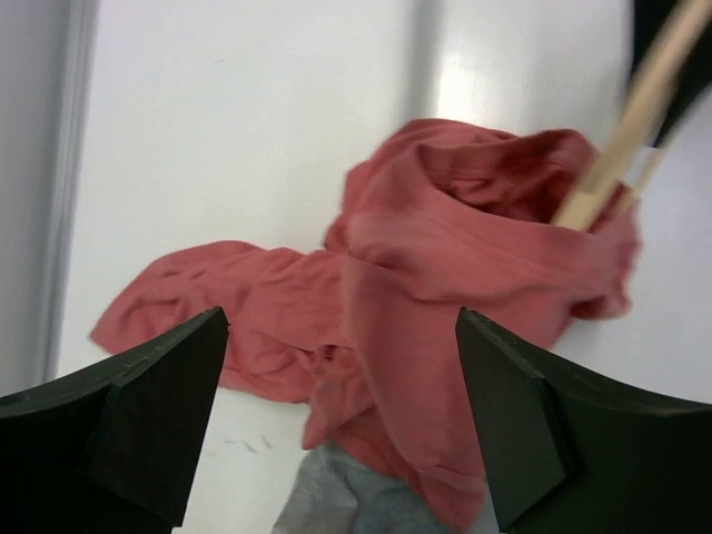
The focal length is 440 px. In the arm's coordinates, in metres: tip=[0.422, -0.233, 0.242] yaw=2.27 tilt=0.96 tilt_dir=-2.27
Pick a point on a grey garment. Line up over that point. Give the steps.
Grey garment: at (337, 497)
Spot straight below the gripper: (384, 312)
Gap right in the picture ≈ -0.065 m
Gap up in the picture ≈ -0.158 m
Picture right, in the arm's axes = (cos(yaw), sin(yaw)) = (cos(2.27), sin(2.27)) = (-0.644, 0.765)
Picture up, in the arm's axes = (-sin(yaw), cos(yaw)) = (-0.765, -0.644)
Move = gap right * picture right + gap up * picture up = -0.065 * (-0.644, 0.765) + (-0.158) * (-0.765, -0.644) = (0.163, 0.052) m
Target = tip + move = (0.422, -0.233) + (0.163, 0.052) = (0.585, -0.181) m
Length of the move = sqrt(0.163^2 + 0.052^2) = 0.171 m
Lined up already (within 0.02 m)? 0.171 >= 0.02, so no
